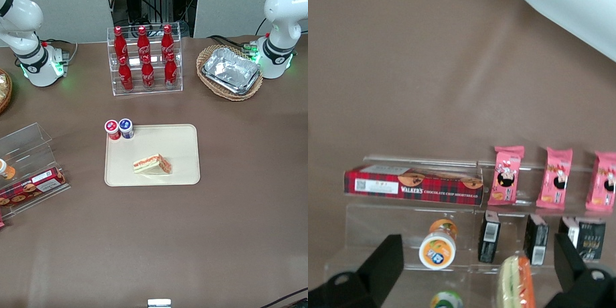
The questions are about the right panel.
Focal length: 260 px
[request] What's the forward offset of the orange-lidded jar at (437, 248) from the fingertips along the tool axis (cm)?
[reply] approximately 22 centimeters
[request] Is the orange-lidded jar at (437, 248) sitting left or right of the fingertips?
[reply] left
